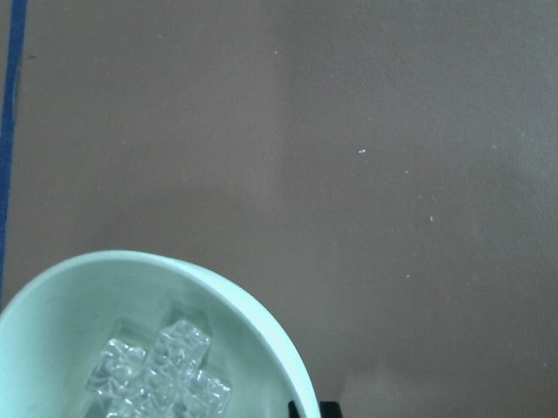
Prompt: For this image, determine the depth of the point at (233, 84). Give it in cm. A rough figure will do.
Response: That's 19cm.

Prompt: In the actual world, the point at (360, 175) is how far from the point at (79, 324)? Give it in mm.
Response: Looks like 137mm.

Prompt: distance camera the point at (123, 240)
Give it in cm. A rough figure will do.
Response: 20cm from the camera.

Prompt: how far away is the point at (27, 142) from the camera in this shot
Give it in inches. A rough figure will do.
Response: The depth is 8in.

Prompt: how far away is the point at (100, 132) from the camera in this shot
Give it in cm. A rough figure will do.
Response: That's 20cm.

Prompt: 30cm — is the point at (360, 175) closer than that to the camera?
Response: yes

